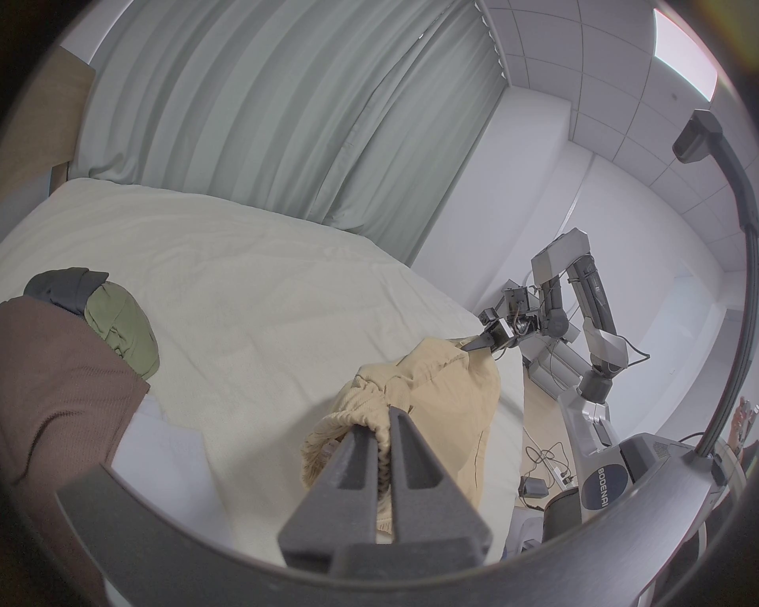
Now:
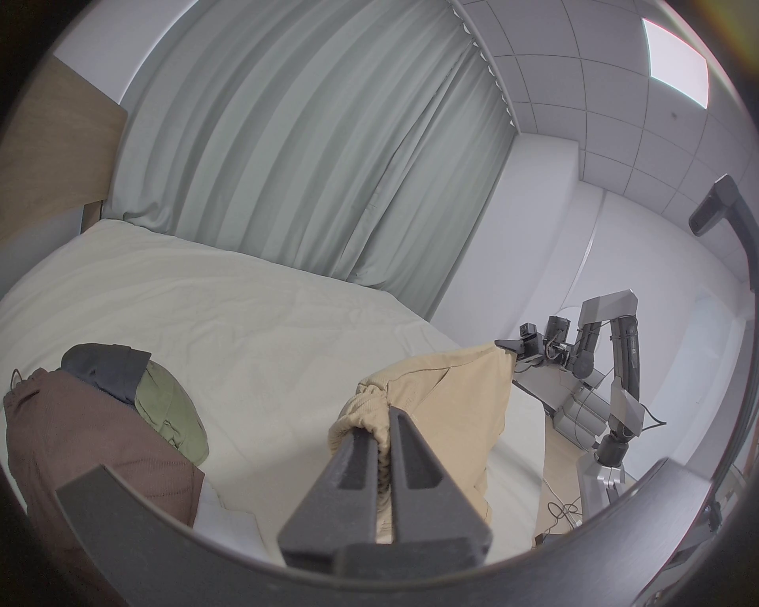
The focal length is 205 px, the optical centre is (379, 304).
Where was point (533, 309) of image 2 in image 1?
[513, 262]
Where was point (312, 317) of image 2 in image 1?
[283, 249]
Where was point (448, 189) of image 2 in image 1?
[430, 133]
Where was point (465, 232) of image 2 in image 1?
[447, 180]
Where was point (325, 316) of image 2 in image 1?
[297, 249]
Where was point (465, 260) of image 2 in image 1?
[446, 208]
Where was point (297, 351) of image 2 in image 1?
[265, 274]
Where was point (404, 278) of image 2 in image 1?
[383, 223]
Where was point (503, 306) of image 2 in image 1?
[483, 256]
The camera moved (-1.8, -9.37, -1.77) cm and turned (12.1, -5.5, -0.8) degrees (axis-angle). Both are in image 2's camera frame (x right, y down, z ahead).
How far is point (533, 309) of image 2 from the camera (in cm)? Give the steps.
In image 1: (513, 262)
Lens distortion: too large to triangulate
Estimated depth ≈ 214.0 cm
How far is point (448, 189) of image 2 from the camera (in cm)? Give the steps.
In image 1: (430, 133)
Lens distortion: too large to triangulate
Estimated depth ≈ 160.6 cm
